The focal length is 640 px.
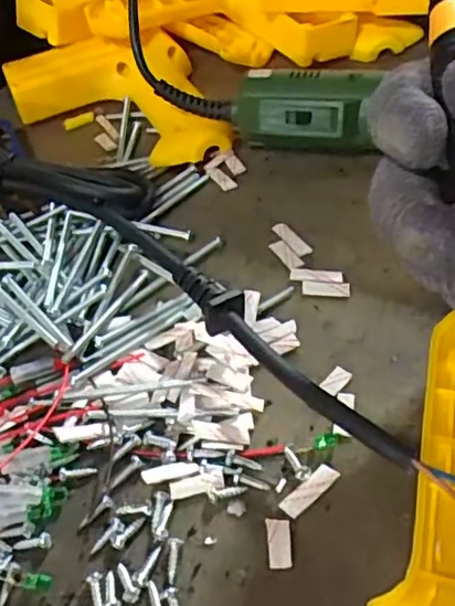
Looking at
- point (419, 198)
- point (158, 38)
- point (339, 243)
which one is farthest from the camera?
point (158, 38)

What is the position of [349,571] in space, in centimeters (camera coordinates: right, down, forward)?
(3.9, 8.5, 20.8)

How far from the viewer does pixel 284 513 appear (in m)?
0.22

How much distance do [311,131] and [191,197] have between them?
0.07 meters

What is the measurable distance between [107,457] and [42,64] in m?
0.26

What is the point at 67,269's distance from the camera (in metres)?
0.30

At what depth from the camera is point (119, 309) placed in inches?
11.43

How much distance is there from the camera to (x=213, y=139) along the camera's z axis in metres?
0.34

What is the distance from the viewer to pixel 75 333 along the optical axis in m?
0.29

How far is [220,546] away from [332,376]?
0.08m

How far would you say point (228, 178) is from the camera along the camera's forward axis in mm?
343

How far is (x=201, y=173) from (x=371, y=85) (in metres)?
0.10

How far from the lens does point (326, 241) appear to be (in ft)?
1.01

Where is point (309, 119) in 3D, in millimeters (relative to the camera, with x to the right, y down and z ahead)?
(41, -92, 321)

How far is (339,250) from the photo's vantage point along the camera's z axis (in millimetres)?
302

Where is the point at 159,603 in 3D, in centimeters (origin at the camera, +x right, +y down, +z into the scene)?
(-2.2, 9.6, 20.6)

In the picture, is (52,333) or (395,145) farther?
(52,333)

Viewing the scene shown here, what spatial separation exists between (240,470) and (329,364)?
58 millimetres

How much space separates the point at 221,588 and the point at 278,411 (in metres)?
0.07

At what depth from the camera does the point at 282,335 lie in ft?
0.89

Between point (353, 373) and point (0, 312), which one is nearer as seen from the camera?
point (353, 373)

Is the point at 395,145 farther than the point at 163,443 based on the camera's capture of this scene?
No

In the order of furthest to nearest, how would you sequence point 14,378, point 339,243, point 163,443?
point 339,243, point 14,378, point 163,443
